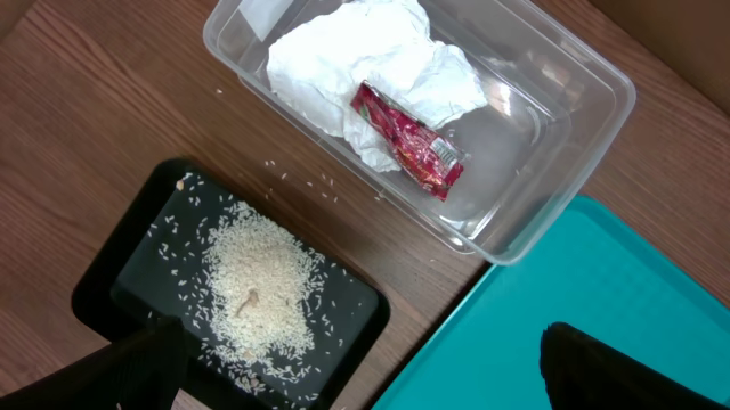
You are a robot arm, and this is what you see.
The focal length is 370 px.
Could you estimate how far the black tray at (128, 289) is from the fingertips of the gripper in metres? Use a full sentence.

Right now, the black tray at (128, 289) is 0.396 m from the gripper tips.

